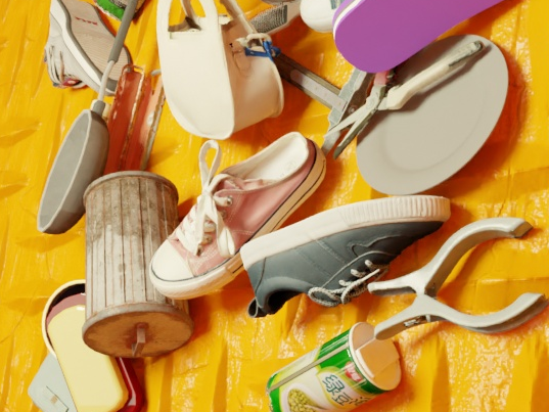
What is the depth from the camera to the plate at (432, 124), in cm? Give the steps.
Edges: (477, 35), (391, 195)
True size parallel to the image plane ≈ 17.8 cm
Size in the image = √((477 - 391)² + (195 - 35)²) = 182 px
Focal length ≈ 940 px
Depth = focal length · true size / size in the image = 940 · 17.8 / 182 = 91.9 cm
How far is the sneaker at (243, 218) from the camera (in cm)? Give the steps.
Edges: (300, 132), (155, 289)
True size parallel to the image plane ≈ 23.0 cm
Size in the image = √((300 - 155)² + (289 - 132)²) = 214 px
Depth = focal length · true size / size in the image = 940 · 23.0 / 214 = 101.0 cm
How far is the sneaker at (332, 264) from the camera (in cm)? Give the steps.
Edges: (250, 282), (450, 215)
True size parallel to the image plane ≈ 20.6 cm
Size in the image = √((450 - 250)² + (282 - 215)²) = 211 px
Depth = focal length · true size / size in the image = 940 · 20.6 / 211 = 91.8 cm
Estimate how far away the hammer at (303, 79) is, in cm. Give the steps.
Edges: (265, 10), (360, 131)
True size parallel to the image plane ≈ 18.6 cm
Size in the image = √((360 - 265)² + (131 - 10)²) = 154 px
Depth = focal length · true size / size in the image = 940 · 18.6 / 154 = 113.5 cm
